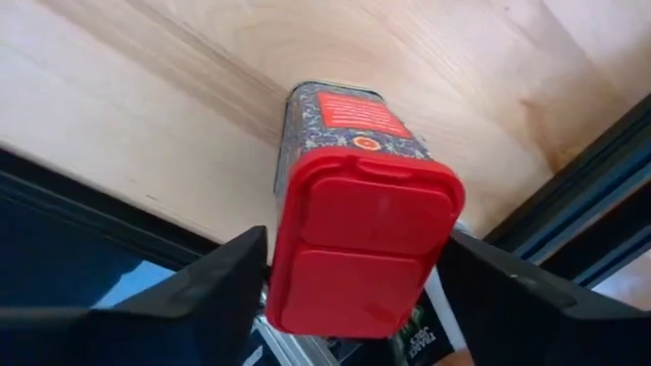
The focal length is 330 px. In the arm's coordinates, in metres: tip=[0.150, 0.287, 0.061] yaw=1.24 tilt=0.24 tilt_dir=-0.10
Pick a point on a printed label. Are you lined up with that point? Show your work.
Printed label: at (349, 112)
Where the gripper would land: (358, 240)
Gap right in the picture ≈ 0.000 m
Gap up in the picture ≈ 0.032 m
Picture right, in the arm's axes = (cos(yaw), sin(yaw)) = (cos(1.24), sin(1.24)) = (0.325, 0.946)
Picture up, in the arm's axes = (-sin(yaw), cos(yaw)) = (-0.946, 0.325)
Move = gap right · picture right + gap up · picture up = 0.000 · (0.325, 0.946) + 0.032 · (-0.946, 0.325) = (-0.030, 0.010) m
New position = tip + move = (0.150, 0.287) + (-0.030, 0.010) = (0.120, 0.297) m
Distance to move = √((-0.030)² + 0.010²) = 0.032 m
Lined up (within 0.02 m)? 0.032 ≥ 0.02, so no
